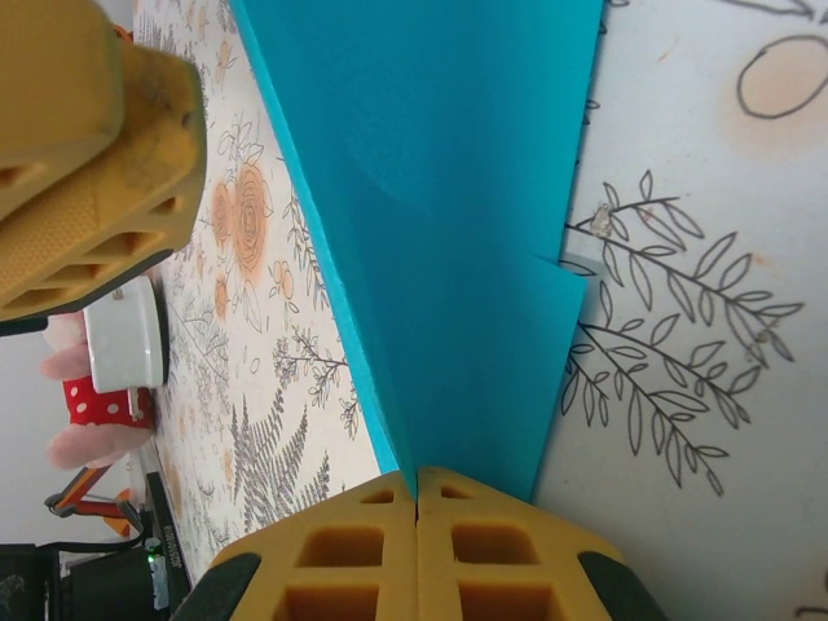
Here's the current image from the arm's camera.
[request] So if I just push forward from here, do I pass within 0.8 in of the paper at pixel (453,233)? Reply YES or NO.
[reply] NO
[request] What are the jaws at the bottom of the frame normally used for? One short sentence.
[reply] They're used to grip and hold objects.
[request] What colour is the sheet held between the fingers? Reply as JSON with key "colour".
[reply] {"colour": "blue"}
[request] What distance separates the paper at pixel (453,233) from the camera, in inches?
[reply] Approx. 3.2 in
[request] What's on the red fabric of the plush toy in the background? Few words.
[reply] White polka dots.
